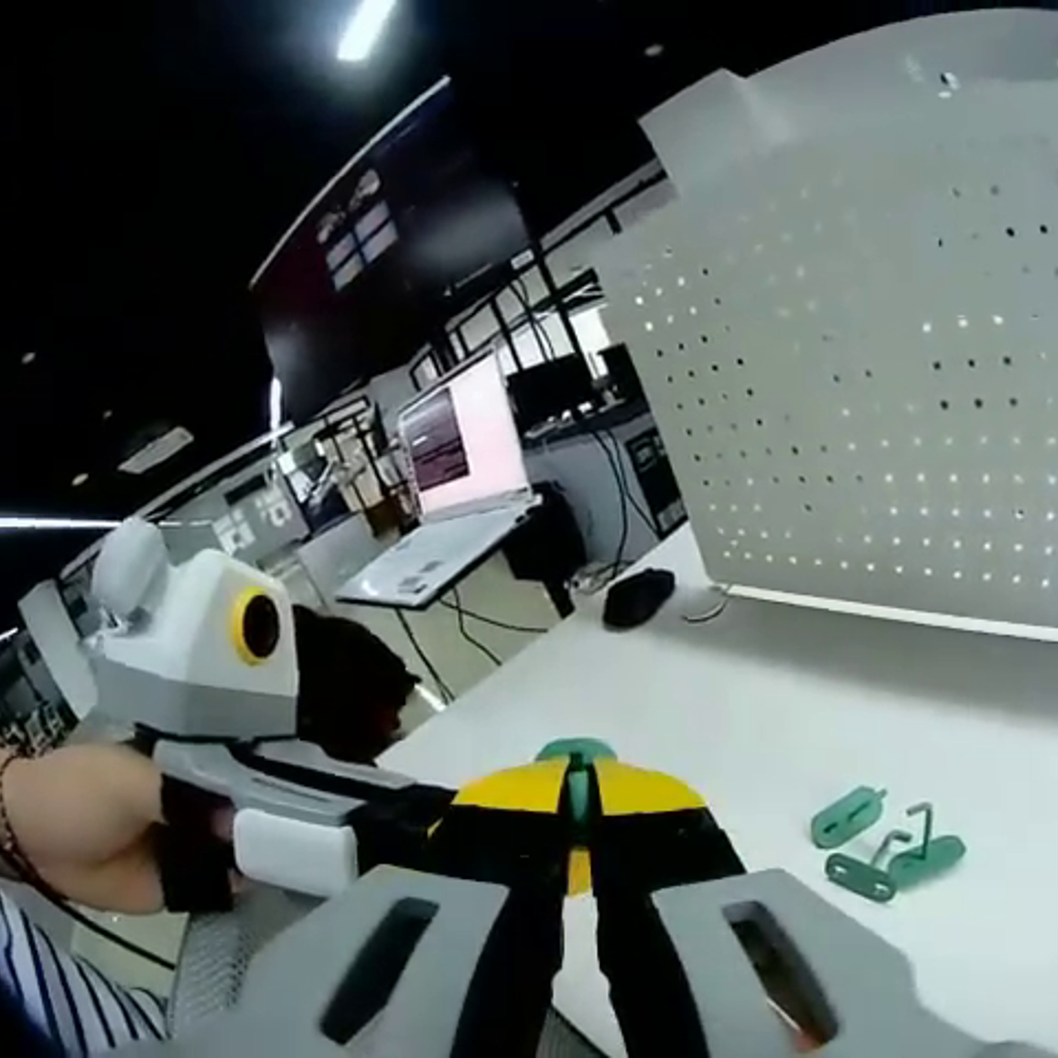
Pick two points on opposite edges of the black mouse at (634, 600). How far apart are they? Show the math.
Physical size ≈ 9.5 cm
Edges: (603, 616), (676, 580)
Size in the image = √((676 - 603)² + (616 - 580)²) = 81 px
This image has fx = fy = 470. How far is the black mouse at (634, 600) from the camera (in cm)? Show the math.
Distance from the camera = focal length × physical size / size in the image = 470 × 9.5 / 81 = 55.1 cm
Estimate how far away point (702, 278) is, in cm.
31.7
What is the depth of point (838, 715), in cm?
27.3
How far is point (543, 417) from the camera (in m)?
3.080
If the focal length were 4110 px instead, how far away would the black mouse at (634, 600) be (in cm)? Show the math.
Distance from the camera = focal length × physical size / size in the image = 4110 × 9.5 / 81 = 482.0 cm
